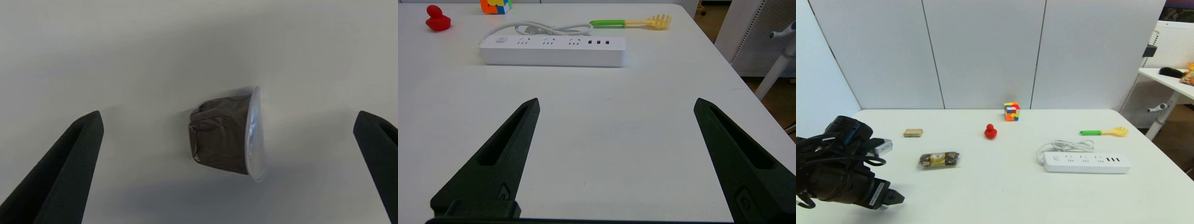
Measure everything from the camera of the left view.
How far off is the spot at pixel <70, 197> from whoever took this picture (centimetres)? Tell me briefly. 8.9 cm, roughly.
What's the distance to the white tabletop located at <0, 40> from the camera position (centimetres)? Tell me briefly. About 13.4 cm from the camera.
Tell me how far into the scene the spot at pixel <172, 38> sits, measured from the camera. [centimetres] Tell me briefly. I'd estimate 13.3 cm.
